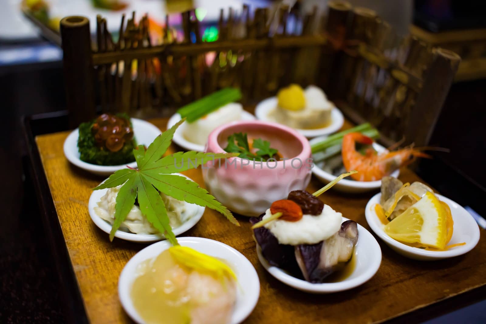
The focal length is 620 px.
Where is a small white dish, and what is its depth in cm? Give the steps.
Position in the image: (356, 278)
Edge pixels: (278, 279), (381, 257)
Apparent size = √((381 − 278)² + (279 − 257)²) = 105 px
Real size ≈ 6.6 cm
Depth = focal length × real size ÷ apparent size = 620 × 6.6 ÷ 105 = 39.0 cm
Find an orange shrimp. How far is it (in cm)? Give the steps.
Position in the image: (374, 161)
Edge pixels: (342, 155), (429, 157)
Apparent size = √((429 − 342)² + (157 − 155)²) = 87 px
Real size ≈ 7.0 cm
Depth = focal length × real size ÷ apparent size = 620 × 7.0 ÷ 87 = 49.9 cm
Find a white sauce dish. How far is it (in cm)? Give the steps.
Position in the image: (139, 236)
Edge pixels: (91, 217), (196, 223)
Apparent size = √((196 − 91)² + (223 − 217)²) = 105 px
Real size ≈ 7.1 cm
Depth = focal length × real size ÷ apparent size = 620 × 7.1 ÷ 105 = 41.9 cm
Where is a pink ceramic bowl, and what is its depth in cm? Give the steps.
Position in the image: (257, 177)
Edge pixels: (206, 183), (310, 150)
Apparent size = √((310 − 206)² + (183 − 150)²) = 109 px
Real size ≈ 7.7 cm
Depth = focal length × real size ÷ apparent size = 620 × 7.7 ÷ 109 = 43.8 cm
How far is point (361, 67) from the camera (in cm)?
60.6
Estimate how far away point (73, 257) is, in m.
0.404
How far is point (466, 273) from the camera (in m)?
0.421
